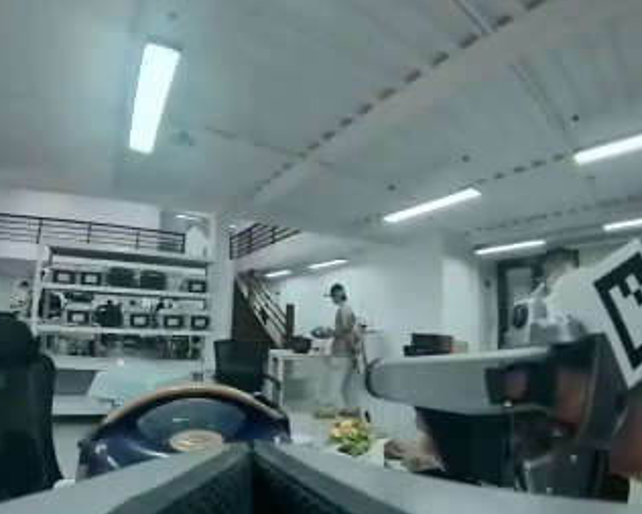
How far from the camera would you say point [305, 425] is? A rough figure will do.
around 3.10 m
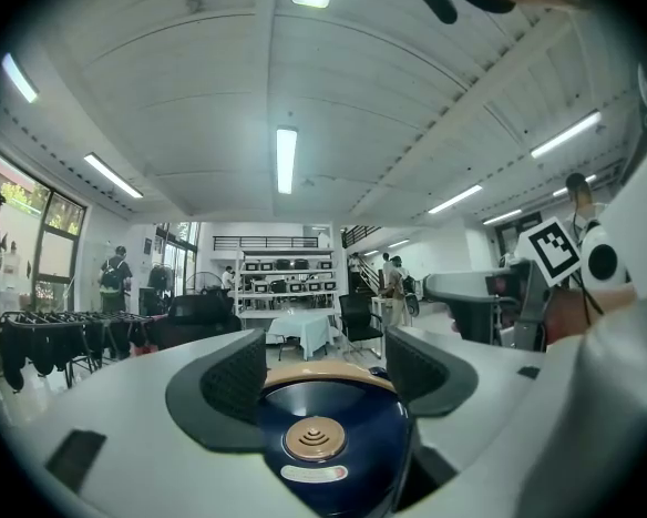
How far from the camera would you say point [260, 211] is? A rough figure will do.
around 3.52 m
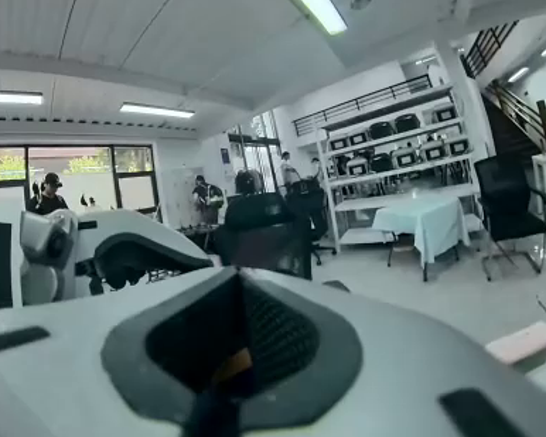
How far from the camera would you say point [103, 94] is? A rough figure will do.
around 2.06 m
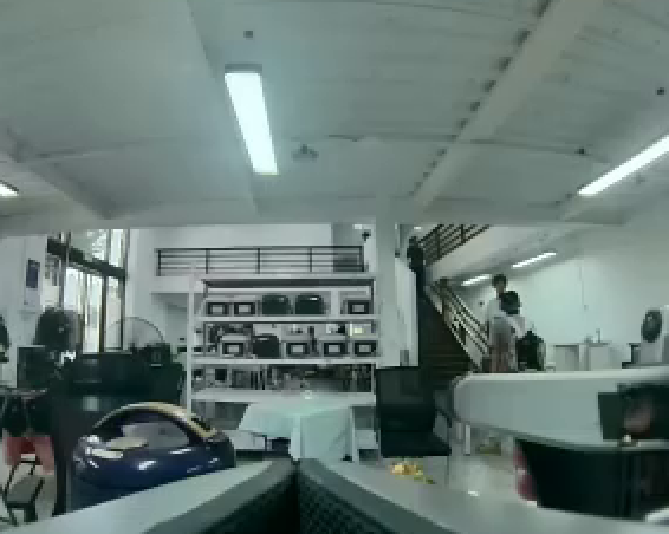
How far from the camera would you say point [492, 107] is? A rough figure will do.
around 2.44 m
